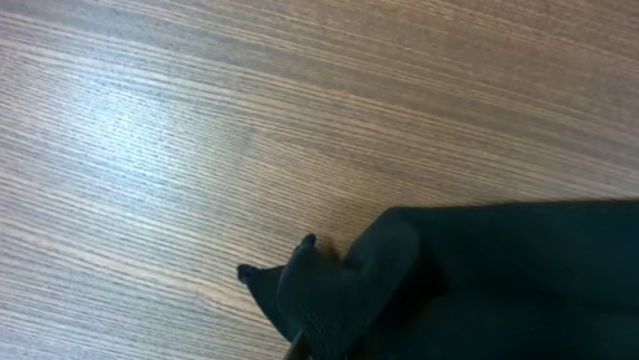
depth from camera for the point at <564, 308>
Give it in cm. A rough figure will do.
23 centimetres
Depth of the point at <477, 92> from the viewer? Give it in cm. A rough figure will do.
24 centimetres
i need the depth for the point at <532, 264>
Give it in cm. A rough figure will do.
23 centimetres
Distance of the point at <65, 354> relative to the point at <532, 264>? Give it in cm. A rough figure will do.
26 centimetres
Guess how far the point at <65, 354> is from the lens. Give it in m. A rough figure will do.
0.22 metres
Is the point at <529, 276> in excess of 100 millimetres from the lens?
yes
